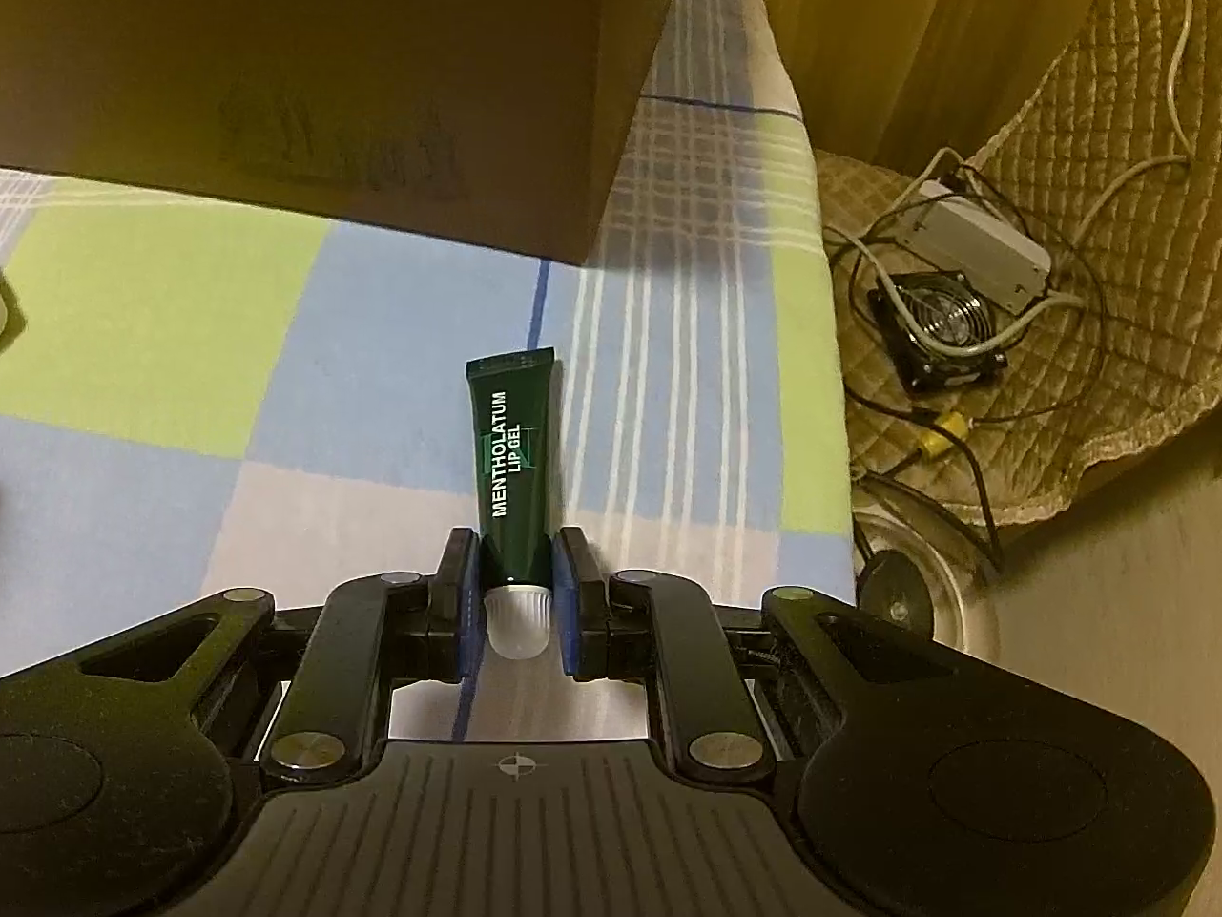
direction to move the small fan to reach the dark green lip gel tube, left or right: left
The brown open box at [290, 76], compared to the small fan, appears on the left side in the image.
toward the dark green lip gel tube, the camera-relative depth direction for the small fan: closer
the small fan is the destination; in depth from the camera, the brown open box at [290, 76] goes farther
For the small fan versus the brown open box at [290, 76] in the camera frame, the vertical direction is down.
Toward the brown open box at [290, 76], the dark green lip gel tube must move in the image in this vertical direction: up.
